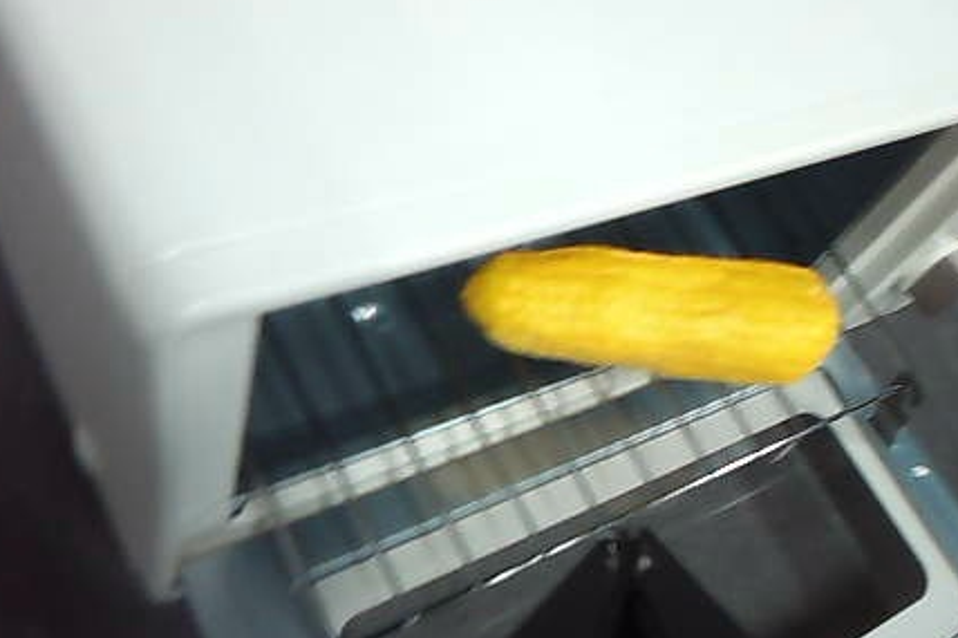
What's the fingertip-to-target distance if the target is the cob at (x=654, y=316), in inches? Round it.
~7 in.

